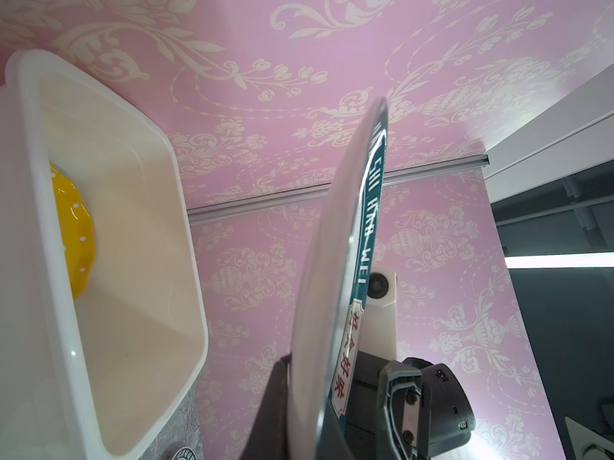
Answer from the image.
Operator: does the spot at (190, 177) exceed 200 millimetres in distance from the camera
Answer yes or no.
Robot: Yes.
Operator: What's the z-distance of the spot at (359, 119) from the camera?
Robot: 469 millimetres.
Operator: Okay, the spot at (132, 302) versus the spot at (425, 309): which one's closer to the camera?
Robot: The spot at (132, 302).
